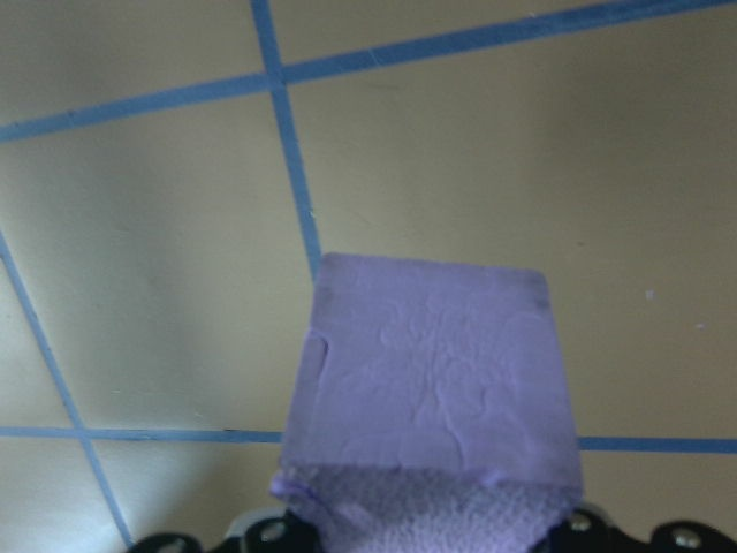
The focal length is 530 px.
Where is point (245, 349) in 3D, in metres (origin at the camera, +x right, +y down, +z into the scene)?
(-0.086, 0.050, 0.362)

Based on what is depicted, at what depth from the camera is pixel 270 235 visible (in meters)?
0.32

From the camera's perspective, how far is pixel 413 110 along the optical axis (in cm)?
27.5

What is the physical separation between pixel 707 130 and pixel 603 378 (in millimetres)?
142

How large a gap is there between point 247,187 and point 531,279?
0.22 metres

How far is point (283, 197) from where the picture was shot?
31.1 centimetres

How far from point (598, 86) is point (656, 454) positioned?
0.22 metres

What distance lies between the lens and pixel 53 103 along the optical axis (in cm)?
32.4

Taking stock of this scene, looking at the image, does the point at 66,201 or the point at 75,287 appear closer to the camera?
the point at 66,201

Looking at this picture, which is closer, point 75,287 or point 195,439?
point 75,287

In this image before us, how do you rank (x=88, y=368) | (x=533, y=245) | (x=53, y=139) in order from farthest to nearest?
1. (x=88, y=368)
2. (x=53, y=139)
3. (x=533, y=245)

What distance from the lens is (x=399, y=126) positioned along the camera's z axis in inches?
11.01

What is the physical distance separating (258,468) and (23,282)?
0.22m

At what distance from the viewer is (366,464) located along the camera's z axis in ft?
0.33

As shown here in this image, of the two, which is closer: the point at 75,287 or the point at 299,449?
the point at 299,449

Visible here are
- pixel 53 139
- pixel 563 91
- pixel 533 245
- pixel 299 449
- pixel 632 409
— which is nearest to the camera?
pixel 299 449

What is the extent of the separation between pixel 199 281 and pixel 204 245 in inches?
1.04

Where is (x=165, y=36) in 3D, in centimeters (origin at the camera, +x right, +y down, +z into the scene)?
(-11.4, -13.1, 29.1)

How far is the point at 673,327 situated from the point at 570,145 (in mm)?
114

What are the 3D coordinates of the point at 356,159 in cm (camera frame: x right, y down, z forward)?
(-0.9, -6.4, 29.2)

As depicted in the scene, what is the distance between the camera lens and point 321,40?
0.894 feet

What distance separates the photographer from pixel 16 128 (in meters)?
0.34

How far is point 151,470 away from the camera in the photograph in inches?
17.05
